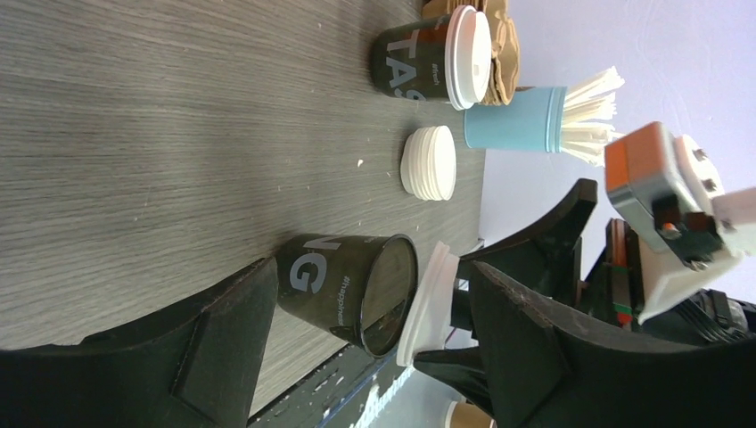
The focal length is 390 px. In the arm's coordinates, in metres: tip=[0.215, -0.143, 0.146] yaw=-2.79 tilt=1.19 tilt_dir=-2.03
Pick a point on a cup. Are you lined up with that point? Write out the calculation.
Cup: at (348, 275)
Where the gripper would land, going straight down: (159, 227)
Offset right in the image ≈ 0.074 m
Offset up in the image ≈ -0.038 m
Image right, in the arm's axes = (cos(yaw), sin(yaw)) = (cos(-2.79), sin(-2.79)) = (-0.939, -0.344)
Image up, in the arm's axes = (-sin(yaw), cos(yaw)) = (0.344, -0.939)
Move = offset right × image right + offset up × image up = 0.074 × (-0.939, -0.344) + (-0.038) × (0.344, -0.939) = (-0.083, 0.010) m
New position = tip + move = (0.215, -0.143) + (-0.083, 0.010) = (0.132, -0.133) m
Length of the move = √((-0.083)² + 0.010²) = 0.084 m
Lined up (within 0.02 m)? 0.084 ≥ 0.02, so no
